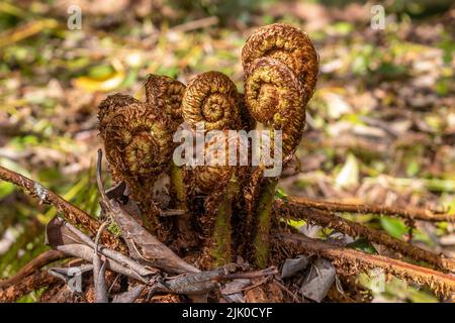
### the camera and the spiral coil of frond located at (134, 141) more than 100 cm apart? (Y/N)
N

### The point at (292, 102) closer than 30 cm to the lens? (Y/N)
N

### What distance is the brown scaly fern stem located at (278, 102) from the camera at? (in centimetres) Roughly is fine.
about 55 cm

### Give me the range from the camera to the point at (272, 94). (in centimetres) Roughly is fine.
about 55 cm

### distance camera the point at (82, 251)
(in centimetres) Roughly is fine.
about 62 cm

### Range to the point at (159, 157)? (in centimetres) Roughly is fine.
about 57 cm

